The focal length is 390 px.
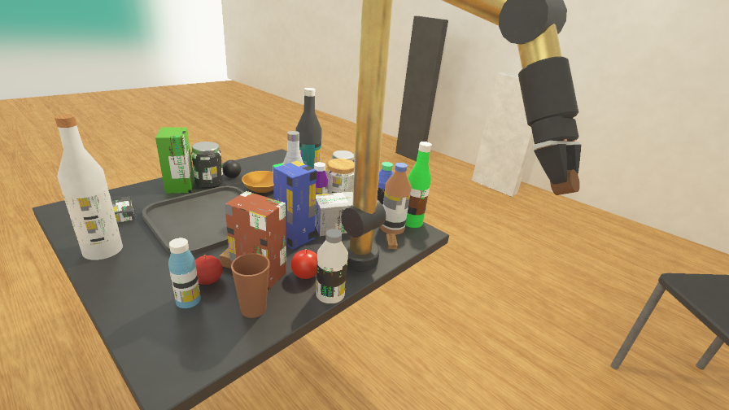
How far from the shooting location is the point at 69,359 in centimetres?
137.2

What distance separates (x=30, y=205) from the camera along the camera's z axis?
7.248ft

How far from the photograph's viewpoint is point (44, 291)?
164.2 centimetres

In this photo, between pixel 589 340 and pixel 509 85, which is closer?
pixel 589 340

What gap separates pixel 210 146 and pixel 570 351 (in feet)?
5.23

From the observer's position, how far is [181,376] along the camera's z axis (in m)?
0.60

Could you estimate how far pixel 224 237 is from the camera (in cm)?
93.3

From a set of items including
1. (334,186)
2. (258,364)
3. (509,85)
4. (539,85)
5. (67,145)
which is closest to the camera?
(539,85)

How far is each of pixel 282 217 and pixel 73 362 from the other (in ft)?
3.85

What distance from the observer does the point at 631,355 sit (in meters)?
1.62

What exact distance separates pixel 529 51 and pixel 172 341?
722 millimetres

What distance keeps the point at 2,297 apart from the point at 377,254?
170.6cm

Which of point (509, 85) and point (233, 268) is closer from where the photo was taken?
point (233, 268)

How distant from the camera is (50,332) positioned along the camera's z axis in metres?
1.46

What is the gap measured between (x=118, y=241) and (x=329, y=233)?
0.49 meters

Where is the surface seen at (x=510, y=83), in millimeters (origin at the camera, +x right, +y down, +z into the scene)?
(995, -829, 2634)

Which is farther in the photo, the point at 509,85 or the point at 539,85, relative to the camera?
the point at 509,85

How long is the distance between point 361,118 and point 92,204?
1.851ft

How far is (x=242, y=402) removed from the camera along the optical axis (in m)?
1.29

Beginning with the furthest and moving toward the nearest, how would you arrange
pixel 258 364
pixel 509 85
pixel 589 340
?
pixel 509 85, pixel 589 340, pixel 258 364

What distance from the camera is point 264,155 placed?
140.7 cm

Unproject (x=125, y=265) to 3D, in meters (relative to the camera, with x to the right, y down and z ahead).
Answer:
(-0.506, 0.128, 0.819)

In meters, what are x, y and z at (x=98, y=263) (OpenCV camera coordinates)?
(-0.562, 0.123, 0.818)
